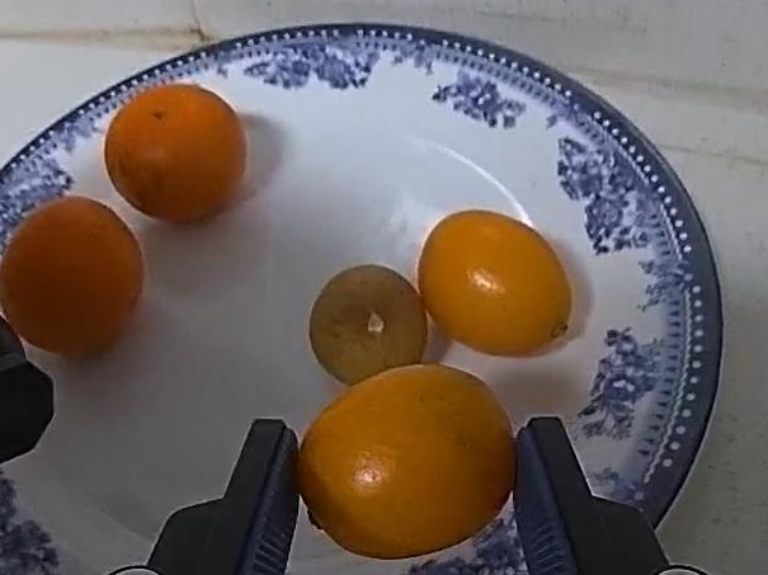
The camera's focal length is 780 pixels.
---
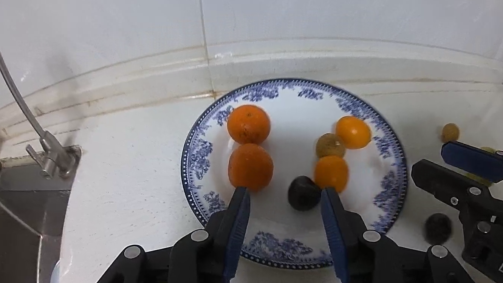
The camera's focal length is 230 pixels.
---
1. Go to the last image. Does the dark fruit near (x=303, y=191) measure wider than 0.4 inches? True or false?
True.
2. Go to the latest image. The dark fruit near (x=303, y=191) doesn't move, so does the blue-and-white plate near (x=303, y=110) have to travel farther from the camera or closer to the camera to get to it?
closer
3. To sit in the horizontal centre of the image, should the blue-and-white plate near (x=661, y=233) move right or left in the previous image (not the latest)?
left
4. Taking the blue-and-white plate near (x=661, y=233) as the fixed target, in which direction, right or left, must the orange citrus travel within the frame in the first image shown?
right
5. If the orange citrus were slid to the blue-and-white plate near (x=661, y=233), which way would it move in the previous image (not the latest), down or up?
up
